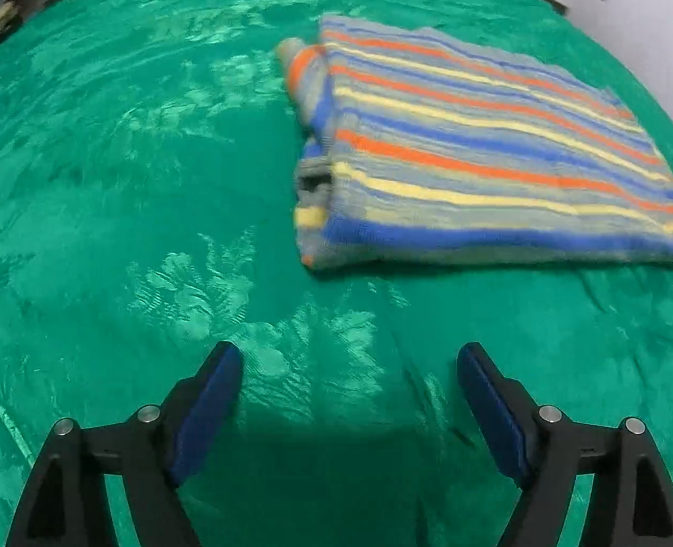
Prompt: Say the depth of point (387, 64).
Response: That's 21.0cm.

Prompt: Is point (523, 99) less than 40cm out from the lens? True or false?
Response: True

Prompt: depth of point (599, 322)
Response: Somewhere near 14.4cm.

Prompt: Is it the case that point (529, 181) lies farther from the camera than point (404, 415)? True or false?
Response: True

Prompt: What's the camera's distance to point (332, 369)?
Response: Point (332, 369) sits about 12.9cm away.

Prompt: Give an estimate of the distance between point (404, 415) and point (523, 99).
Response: About 27.4cm.

